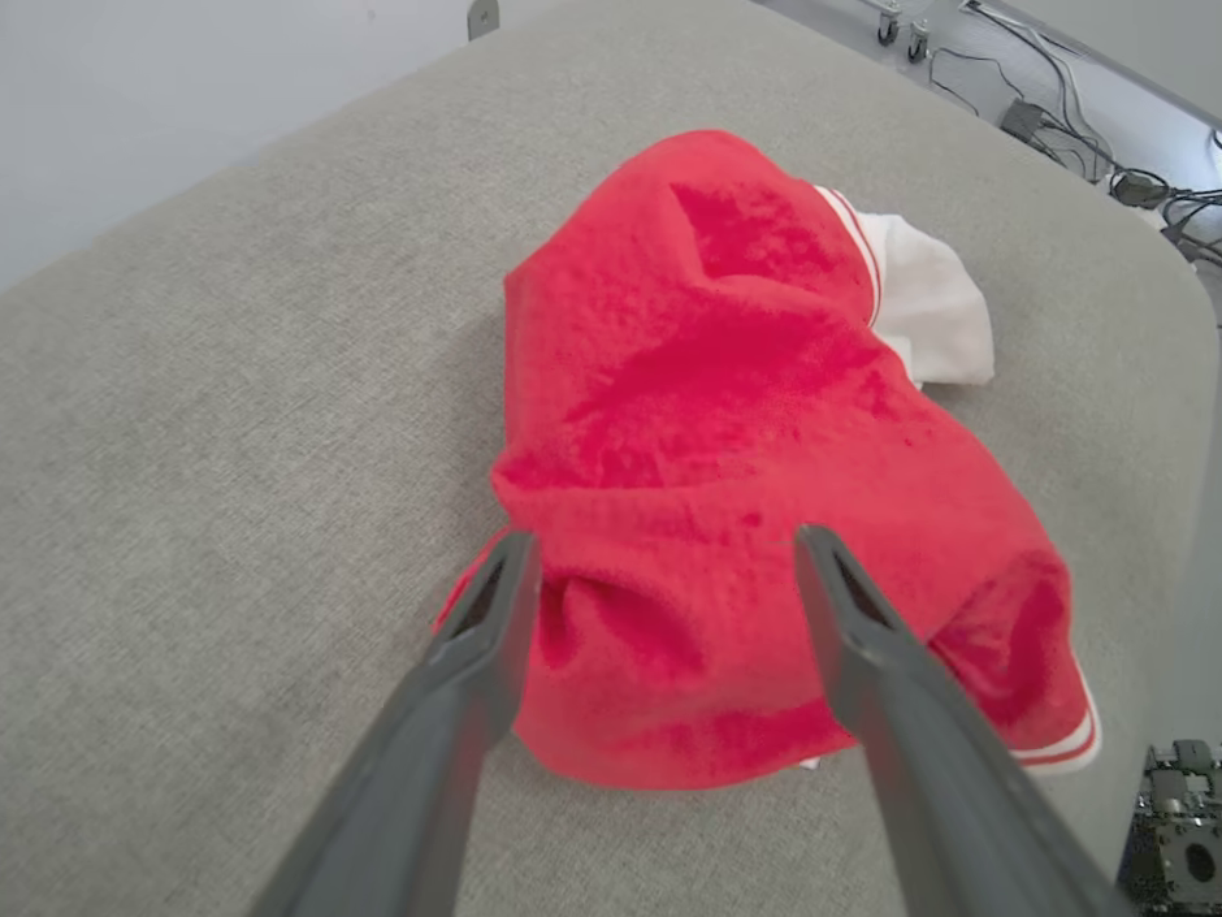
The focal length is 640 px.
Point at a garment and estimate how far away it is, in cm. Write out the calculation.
Pixel: (723, 420)
Endpoints: (752, 147), (809, 756)
Span in pixels = sqrt((809 - 752)**2 + (756 - 147)**2) = 612 px
Actual span ~ 18.3 cm
Depth = focal length * actual span / span in pixels = 640 * 18.3 / 612 = 19.1 cm
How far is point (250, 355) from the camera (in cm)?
23.8
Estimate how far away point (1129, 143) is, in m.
1.249
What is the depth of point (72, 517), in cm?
19.8
